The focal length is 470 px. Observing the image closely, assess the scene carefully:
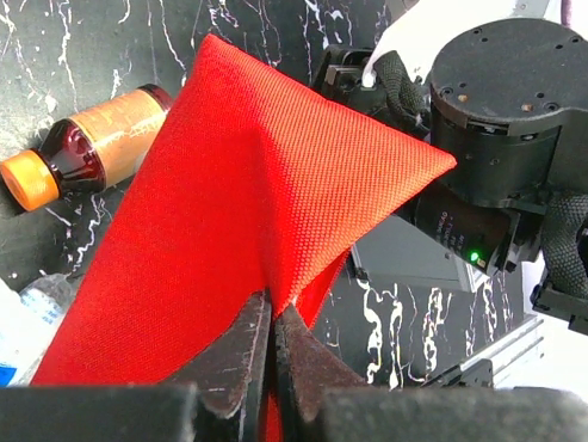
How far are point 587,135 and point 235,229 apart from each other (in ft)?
0.417

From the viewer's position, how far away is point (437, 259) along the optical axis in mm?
385

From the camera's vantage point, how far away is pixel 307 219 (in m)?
0.139

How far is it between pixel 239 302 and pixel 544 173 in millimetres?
133

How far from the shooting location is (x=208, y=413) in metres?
0.038

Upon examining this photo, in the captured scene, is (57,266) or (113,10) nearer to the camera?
(57,266)

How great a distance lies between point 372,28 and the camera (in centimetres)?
47.7

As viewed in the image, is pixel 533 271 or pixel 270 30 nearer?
pixel 270 30

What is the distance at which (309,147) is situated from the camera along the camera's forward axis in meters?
0.158

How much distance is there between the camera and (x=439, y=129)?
192 mm

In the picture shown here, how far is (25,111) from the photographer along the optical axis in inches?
10.26

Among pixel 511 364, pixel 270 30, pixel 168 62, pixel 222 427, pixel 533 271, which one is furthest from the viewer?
pixel 533 271

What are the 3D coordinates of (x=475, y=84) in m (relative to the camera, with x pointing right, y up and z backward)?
(0.067, 0.050, -0.177)

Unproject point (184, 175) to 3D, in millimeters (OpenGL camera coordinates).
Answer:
(-40, 17, -172)

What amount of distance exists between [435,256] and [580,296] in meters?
0.187

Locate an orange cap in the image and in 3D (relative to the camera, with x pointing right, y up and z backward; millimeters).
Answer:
(29, 179), at (-133, 21, -229)

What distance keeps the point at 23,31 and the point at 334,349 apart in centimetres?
34.6

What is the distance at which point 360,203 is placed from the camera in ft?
0.471
